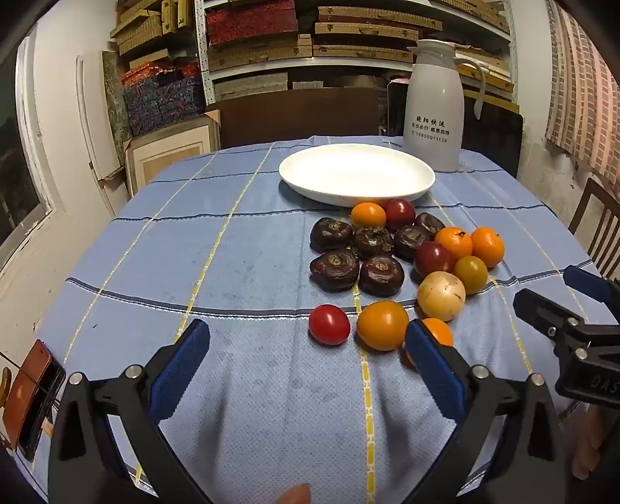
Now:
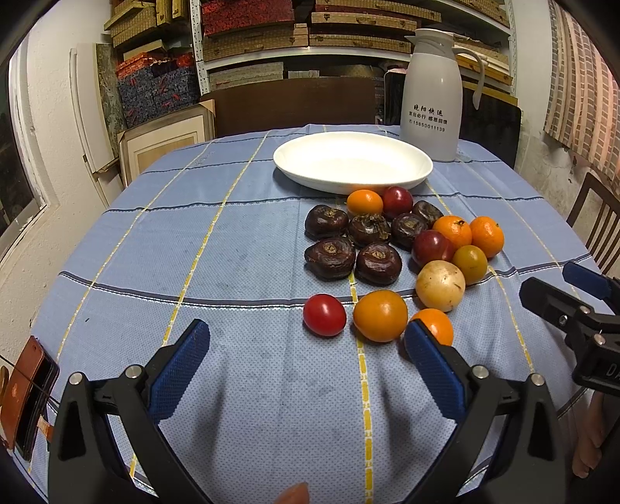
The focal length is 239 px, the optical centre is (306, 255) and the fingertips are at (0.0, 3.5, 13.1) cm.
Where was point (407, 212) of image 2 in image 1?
[409, 224]
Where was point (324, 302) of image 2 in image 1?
[329, 312]
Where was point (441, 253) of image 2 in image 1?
[442, 264]
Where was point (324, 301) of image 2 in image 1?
[329, 311]
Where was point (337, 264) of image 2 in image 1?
[341, 276]
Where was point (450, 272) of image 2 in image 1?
[450, 283]
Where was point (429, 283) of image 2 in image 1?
[430, 293]
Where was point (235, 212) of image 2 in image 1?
[241, 224]
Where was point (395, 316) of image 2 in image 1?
[396, 325]
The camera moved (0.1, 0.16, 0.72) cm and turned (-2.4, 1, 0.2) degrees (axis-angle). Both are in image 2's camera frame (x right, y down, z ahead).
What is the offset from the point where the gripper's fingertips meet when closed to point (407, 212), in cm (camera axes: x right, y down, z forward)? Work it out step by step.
Same point in image 1: (409, 224)
Lens distortion: small
With the camera's turn undone = (409, 224) rotated by (2.4, -1, -0.2) degrees = (405, 214)
Parallax in x = 405 - 407 = -2 px, too small to triangulate
Estimated depth ≈ 25.2 cm
Right of the camera ≈ 11.5 cm
Down from the camera ≈ -4.9 cm
Offset = (right, down, depth) - fingertips = (11.5, -4.9, 25.2) - (0.0, 3.5, 13.1) = (11.5, -8.4, 12.1) cm
If I closed now, would that point be between the fingertips? no
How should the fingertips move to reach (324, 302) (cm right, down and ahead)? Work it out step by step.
Same point in image 1: (329, 312)
Lens distortion: small
With the camera's turn undone = (329, 312) rotated by (2.4, -1, -0.2) degrees = (325, 301)
Parallax in x = 325 - 324 = 1 px, too small to triangulate
Estimated depth ≈ 16.1 cm
Right of the camera = (x - centre x) × depth / focal length = (324 - 306) × 16.1 / 239 = 1.2 cm
Down from the camera = (y - centre y) × depth / focal length = (302 - 255) × 16.1 / 239 = 3.2 cm
Offset = (right, down, depth) - fingertips = (1.2, 3.2, 16.1) - (0.0, 3.5, 13.1) = (1.2, -0.3, 3.0) cm
If I closed now, would that point be between the fingertips? no
